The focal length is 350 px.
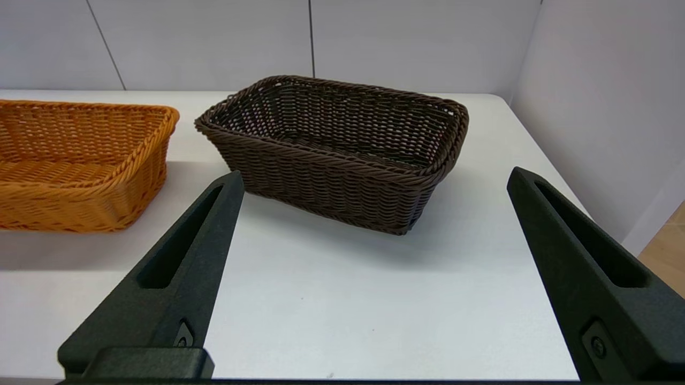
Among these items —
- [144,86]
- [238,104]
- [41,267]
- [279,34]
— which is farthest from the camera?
[144,86]

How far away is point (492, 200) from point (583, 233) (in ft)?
1.148

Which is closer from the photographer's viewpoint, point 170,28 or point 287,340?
point 287,340

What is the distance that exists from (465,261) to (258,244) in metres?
0.216

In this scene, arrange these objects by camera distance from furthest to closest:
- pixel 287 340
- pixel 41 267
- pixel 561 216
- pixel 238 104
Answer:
pixel 238 104 > pixel 41 267 > pixel 287 340 > pixel 561 216

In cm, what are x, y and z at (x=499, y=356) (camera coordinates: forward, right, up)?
(27.3, 12.4, -12.9)

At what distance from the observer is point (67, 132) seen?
1.520 feet

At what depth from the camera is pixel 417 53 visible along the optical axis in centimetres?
62.3

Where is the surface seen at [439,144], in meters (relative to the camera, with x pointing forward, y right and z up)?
(0.440, 0.122, 0.064)

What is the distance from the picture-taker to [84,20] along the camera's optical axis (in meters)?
0.622

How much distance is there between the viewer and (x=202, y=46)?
25.18 inches

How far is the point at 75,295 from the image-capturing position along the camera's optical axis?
0.324 meters

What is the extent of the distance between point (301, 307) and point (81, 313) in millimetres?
199

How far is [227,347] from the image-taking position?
0.931 ft

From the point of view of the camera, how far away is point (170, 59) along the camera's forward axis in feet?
2.161

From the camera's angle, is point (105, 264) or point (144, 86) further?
point (144, 86)

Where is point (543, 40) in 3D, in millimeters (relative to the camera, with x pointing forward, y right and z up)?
(551, 322, 249)

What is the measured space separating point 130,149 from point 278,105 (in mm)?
213

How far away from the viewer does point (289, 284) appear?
330mm

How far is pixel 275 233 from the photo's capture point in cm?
38.4

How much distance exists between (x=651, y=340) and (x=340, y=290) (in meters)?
0.275

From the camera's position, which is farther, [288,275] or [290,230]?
[290,230]

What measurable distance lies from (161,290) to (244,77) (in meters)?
0.670
